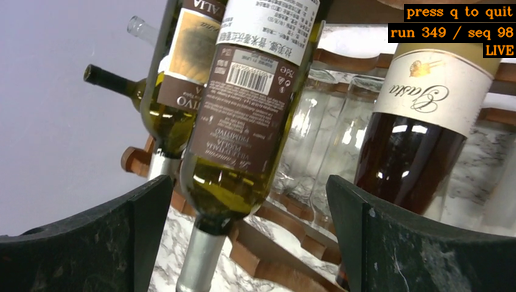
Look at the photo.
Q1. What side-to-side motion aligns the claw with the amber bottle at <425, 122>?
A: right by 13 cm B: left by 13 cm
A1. A

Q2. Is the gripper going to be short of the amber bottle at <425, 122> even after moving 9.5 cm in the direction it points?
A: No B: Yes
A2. A

